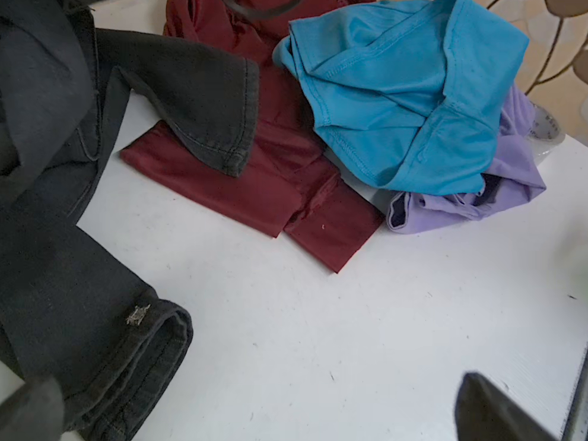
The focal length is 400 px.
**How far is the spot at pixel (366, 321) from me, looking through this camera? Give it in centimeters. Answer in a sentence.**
Seen from the camera, the spot at pixel (366, 321) lies at a depth of 37.5cm.

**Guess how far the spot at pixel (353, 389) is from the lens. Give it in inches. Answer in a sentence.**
The spot at pixel (353, 389) lies at roughly 13.4in from the camera.

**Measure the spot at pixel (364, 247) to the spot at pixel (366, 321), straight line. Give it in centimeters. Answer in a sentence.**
Taking depth into account, the spot at pixel (364, 247) and the spot at pixel (366, 321) are 7.3cm apart.

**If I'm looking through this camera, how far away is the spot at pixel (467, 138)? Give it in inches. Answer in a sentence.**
Measured from the camera, the spot at pixel (467, 138) is 16.8in away.

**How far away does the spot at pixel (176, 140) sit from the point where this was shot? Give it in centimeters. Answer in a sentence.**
From the lens, the spot at pixel (176, 140) is about 42.6cm away.

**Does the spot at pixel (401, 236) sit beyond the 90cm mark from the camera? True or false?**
false

